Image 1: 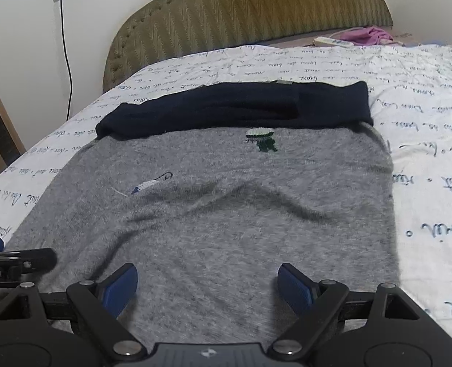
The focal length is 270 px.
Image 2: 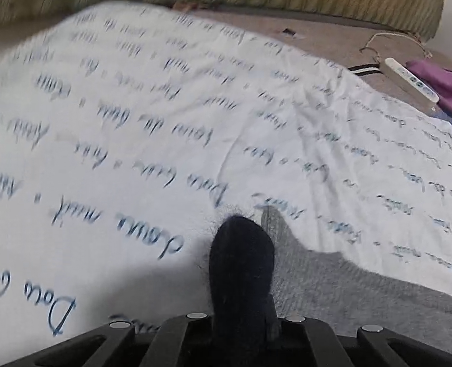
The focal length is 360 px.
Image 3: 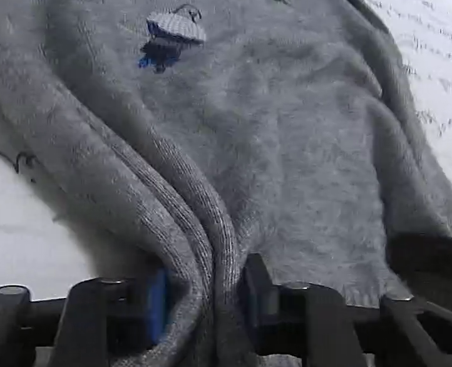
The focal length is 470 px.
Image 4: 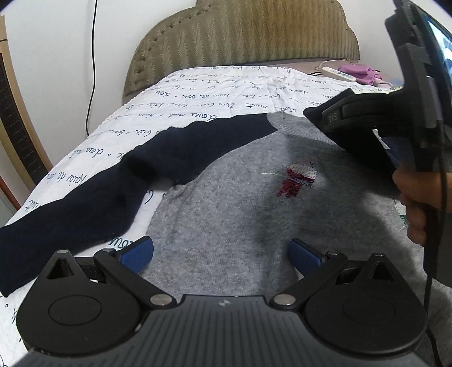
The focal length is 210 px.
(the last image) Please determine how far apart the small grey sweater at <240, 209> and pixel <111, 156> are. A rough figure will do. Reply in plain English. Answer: The distance of the small grey sweater at <240, 209> from pixel <111, 156> is about 22 cm.
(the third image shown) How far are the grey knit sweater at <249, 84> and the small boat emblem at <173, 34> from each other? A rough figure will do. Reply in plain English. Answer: The actual distance between the grey knit sweater at <249, 84> and the small boat emblem at <173, 34> is close to 6 cm.
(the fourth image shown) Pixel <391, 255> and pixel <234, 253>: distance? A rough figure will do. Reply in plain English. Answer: From pixel <391, 255> to pixel <234, 253> it is 15 cm.
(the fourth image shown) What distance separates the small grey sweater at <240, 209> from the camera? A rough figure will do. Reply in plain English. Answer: The small grey sweater at <240, 209> appears at a camera distance of 20 cm.
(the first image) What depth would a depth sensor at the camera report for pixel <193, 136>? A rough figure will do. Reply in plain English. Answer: Along the camera's viewing axis, pixel <193, 136> is 35 cm out.
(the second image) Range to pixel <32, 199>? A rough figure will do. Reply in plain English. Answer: In camera coordinates, pixel <32, 199> has a depth of 23 cm.
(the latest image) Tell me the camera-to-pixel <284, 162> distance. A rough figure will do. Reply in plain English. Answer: From where the picture was taken, pixel <284, 162> is about 25 cm away.
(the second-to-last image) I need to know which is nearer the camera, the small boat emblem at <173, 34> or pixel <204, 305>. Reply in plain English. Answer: Between the small boat emblem at <173, 34> and pixel <204, 305>, the one that comes first in depth is pixel <204, 305>.
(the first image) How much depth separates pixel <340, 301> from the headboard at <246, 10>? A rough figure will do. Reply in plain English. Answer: From the viewpoint, the headboard at <246, 10> is farther than pixel <340, 301> by approximately 106 cm.
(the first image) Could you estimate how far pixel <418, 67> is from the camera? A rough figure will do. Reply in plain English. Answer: Relative to the camera, pixel <418, 67> sits at a depth of 50 cm.
